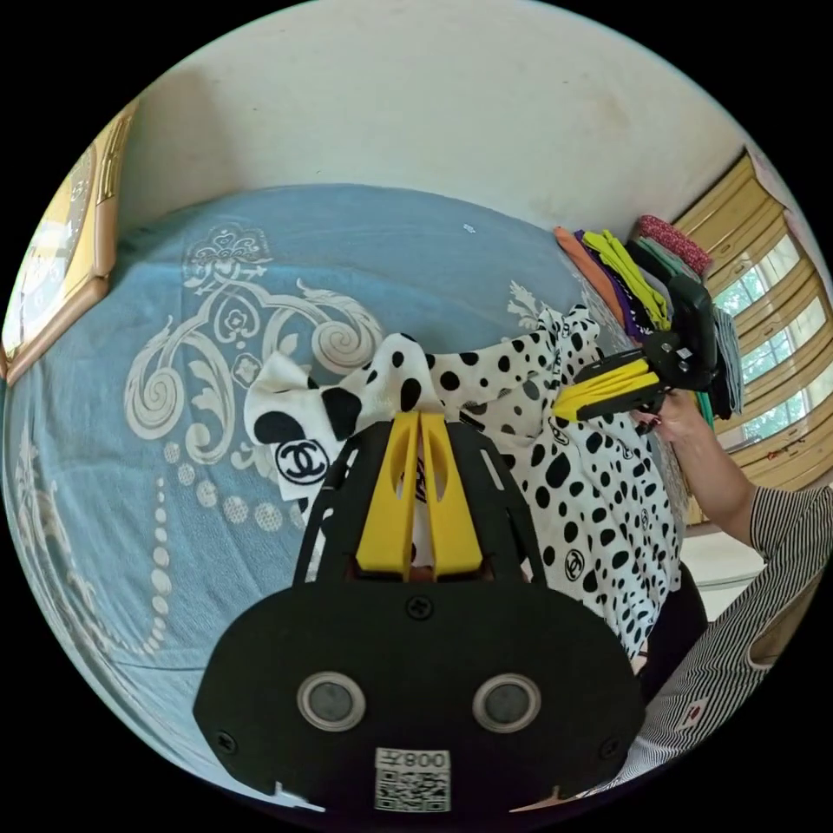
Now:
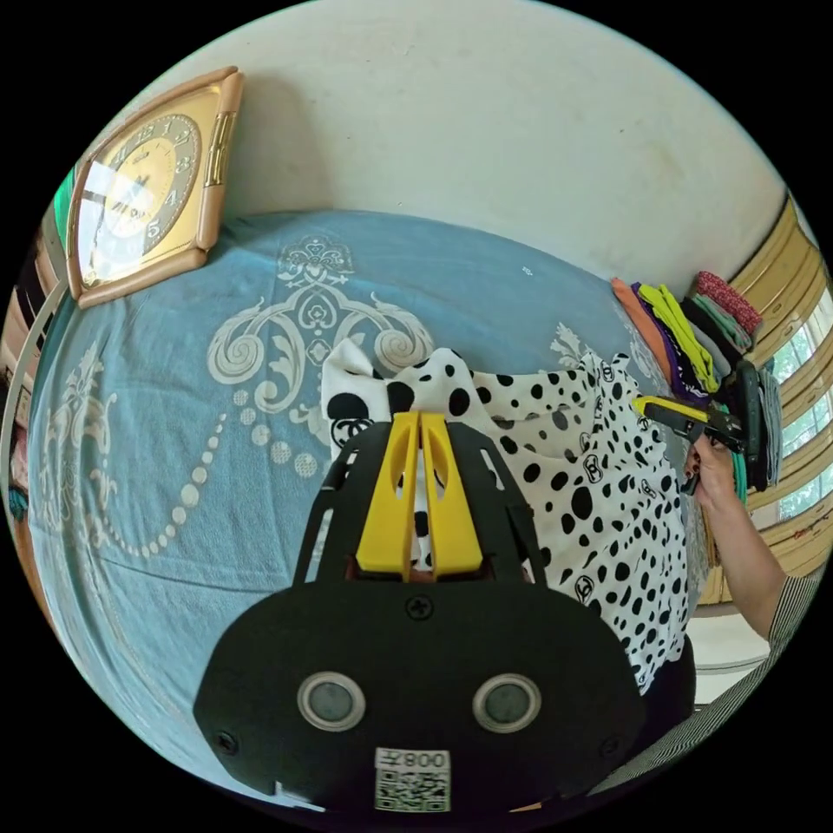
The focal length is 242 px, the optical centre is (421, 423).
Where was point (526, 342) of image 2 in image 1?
[482, 309]
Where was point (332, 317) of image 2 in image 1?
[255, 320]
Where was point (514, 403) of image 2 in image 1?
[484, 382]
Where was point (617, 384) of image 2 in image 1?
[576, 337]
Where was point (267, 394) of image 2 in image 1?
[199, 440]
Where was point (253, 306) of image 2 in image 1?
[162, 330]
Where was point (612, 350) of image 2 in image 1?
[566, 302]
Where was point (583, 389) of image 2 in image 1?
[547, 350]
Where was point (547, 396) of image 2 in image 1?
[515, 366]
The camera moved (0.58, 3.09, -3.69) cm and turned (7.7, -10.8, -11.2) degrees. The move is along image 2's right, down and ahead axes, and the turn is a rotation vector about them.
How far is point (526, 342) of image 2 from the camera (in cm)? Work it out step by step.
Same point in image 1: (482, 309)
Lens distortion: too large to triangulate
Estimated depth ≈ 32.1 cm
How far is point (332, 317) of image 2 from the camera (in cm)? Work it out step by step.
Same point in image 1: (255, 320)
Lens distortion: too large to triangulate
Estimated depth ≈ 25.2 cm
